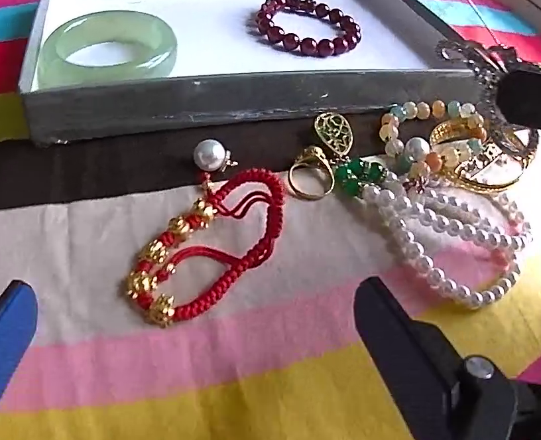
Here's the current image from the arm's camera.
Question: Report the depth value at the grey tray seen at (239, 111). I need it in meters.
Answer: 0.190 m.

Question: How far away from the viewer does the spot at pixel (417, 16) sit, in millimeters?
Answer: 292 mm.

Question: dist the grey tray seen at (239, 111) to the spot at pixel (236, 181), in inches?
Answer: 1.8 in.

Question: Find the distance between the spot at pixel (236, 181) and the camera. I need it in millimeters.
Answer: 161 mm.

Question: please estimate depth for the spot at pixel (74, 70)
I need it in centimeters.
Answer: 17.2 cm.

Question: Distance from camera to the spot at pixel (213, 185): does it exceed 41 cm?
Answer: No.

